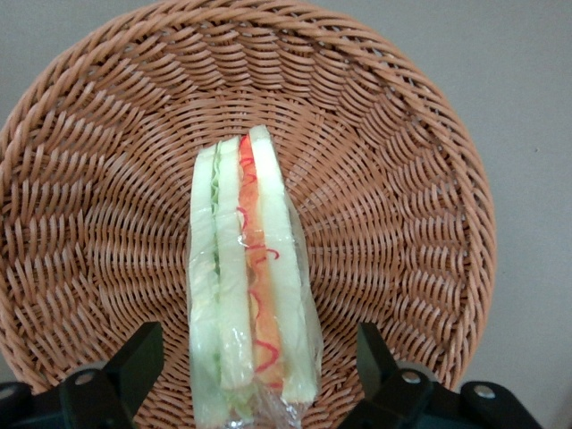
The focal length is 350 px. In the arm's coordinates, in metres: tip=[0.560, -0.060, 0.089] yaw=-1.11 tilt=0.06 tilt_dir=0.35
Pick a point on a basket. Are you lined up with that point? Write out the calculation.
Basket: pixel (102, 140)
Spot straight below the gripper: (262, 330)
Gap right in the image ≈ -0.104 m
Gap up in the image ≈ 0.097 m
Image right, in the arm's axes = (cos(yaw), sin(yaw)) = (cos(-1.11), sin(-1.11)) = (0.445, -0.896)
Image up, in the arm's axes = (-sin(yaw), cos(yaw)) = (0.896, 0.445)
Move = gap right × image right + gap up × image up = -0.104 × (0.445, -0.896) + 0.097 × (0.896, 0.445) = (0.041, 0.136) m
Goal = tip + move = (0.560, -0.060) + (0.041, 0.136) = (0.601, 0.076) m
Length of the move = √(0.041² + 0.136²) = 0.142 m
Lined up (within 0.02 m)? 0.142 ≥ 0.02, so no
